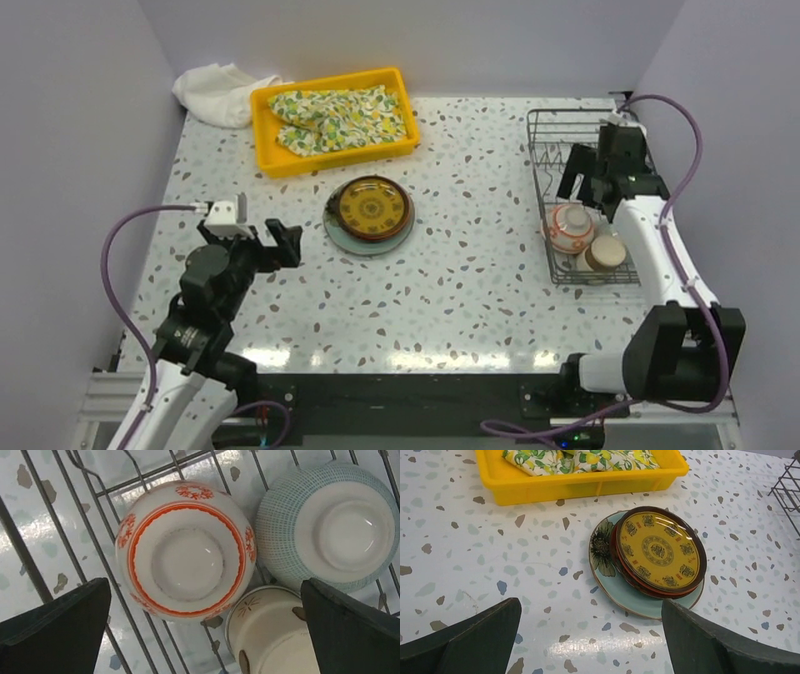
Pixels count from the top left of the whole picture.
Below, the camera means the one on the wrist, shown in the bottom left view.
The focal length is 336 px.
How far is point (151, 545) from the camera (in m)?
0.222
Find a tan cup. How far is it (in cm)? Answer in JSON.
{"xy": [281, 653], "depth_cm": 19.9}
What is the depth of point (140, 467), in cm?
28.7
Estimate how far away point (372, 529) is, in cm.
21.8
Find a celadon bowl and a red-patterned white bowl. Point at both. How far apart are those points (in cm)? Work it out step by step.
Celadon bowl: pixel (328, 526), depth ≈ 21.9 cm
Red-patterned white bowl: pixel (184, 560), depth ≈ 21.4 cm
Difference in the image plane ≈ 9.7 cm
Depth difference = 21.9 - 21.4 = 0.5 cm
Straight-line distance = √(difference in the image plane² + depth difference²) = √(9.7² + 0.5²) = 9.7 cm
